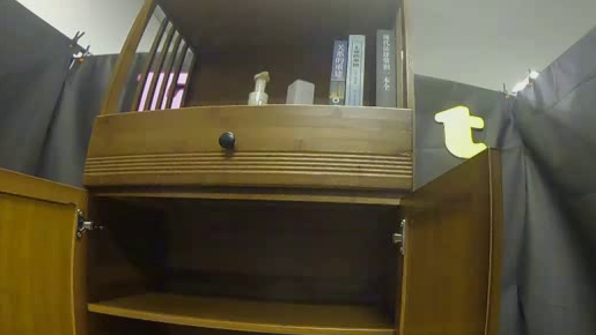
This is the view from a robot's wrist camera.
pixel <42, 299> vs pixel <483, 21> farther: pixel <483, 21>
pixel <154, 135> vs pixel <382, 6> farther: pixel <382, 6>
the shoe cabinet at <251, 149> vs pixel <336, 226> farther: pixel <336, 226>
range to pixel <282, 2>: 83 centimeters
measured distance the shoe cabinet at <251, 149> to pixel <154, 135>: 17 centimeters
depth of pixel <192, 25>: 93 centimeters
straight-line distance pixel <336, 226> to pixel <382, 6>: 60 centimeters
